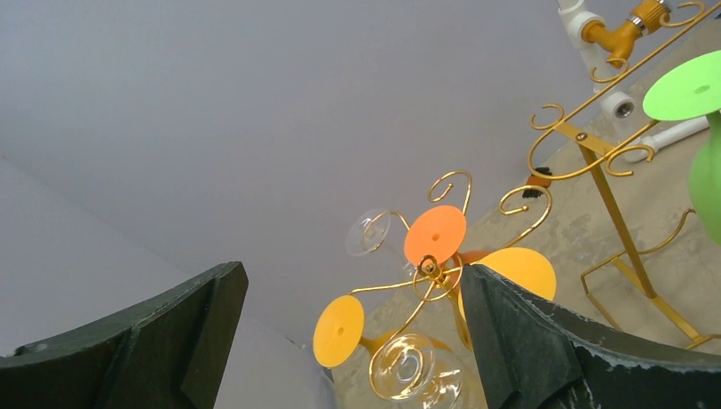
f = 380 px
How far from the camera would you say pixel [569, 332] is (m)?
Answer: Roughly 0.077 metres from the viewpoint.
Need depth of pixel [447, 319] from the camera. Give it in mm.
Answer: The depth is 730 millimetres.
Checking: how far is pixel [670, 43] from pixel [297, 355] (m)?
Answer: That's roughly 1.028 metres.
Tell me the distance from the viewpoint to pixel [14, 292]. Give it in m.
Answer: I'd estimate 0.458 metres.
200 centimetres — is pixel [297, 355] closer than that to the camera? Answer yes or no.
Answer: yes
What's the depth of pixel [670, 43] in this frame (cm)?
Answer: It's 76.8 centimetres away.
